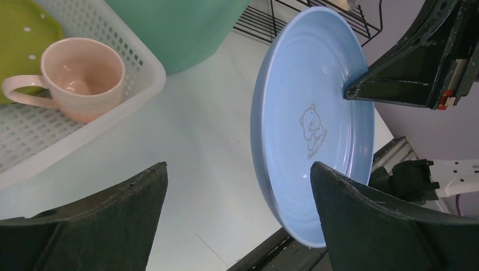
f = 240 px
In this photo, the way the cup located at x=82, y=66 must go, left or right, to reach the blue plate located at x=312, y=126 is right.
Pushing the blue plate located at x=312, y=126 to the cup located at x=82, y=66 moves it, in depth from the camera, farther
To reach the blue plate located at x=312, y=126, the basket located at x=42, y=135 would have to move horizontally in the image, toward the right.
